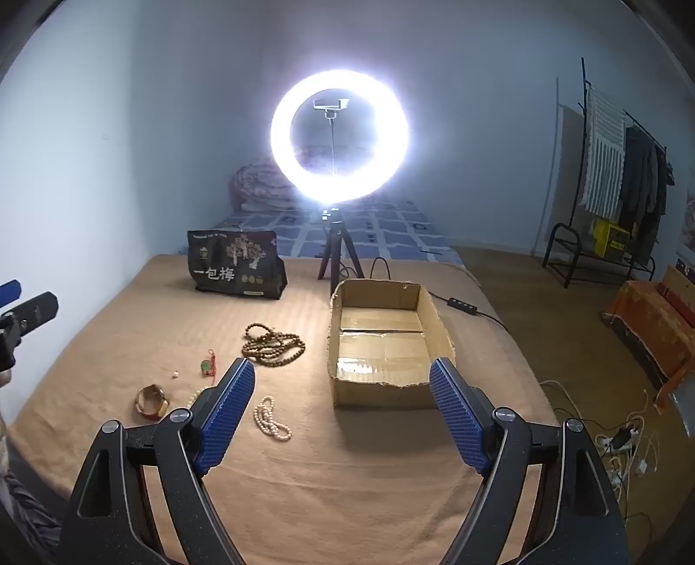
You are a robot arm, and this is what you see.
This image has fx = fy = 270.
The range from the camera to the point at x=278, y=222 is 1104 mm.
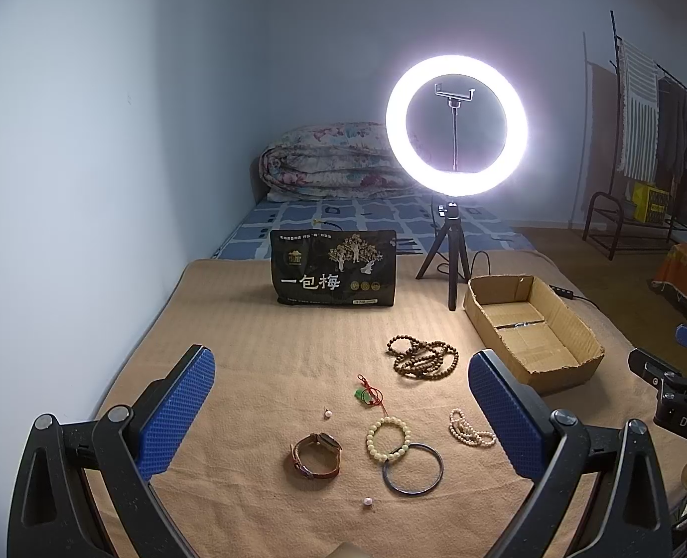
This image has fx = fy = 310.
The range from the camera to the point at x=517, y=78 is 1400 mm.
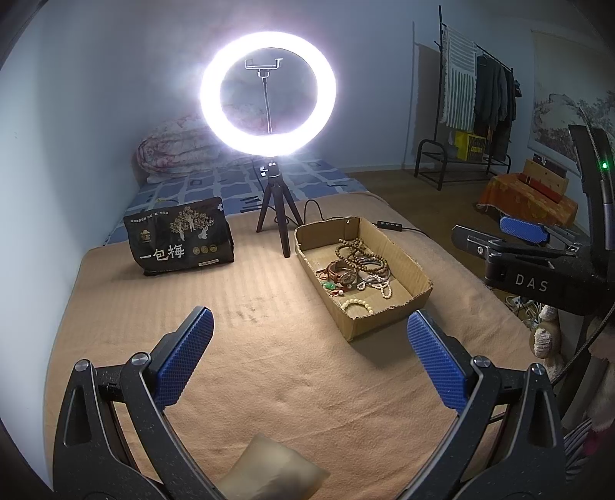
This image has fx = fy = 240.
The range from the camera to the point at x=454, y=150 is 1749 mm.
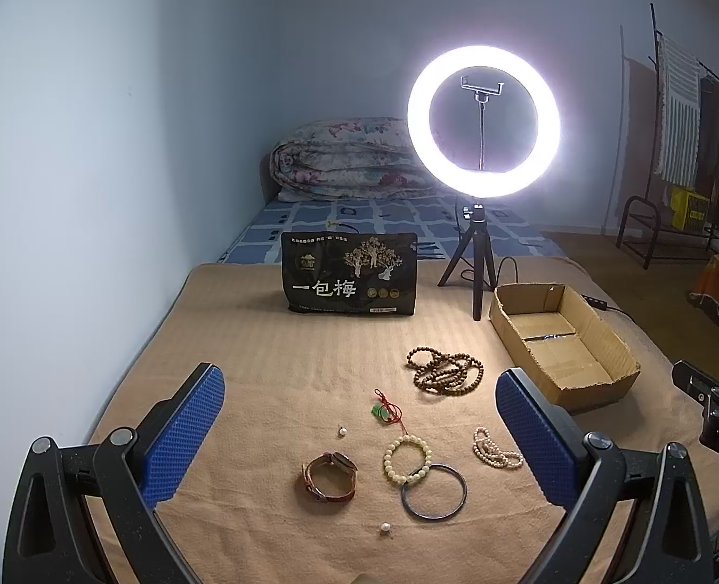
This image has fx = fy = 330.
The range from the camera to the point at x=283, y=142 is 1155 mm.
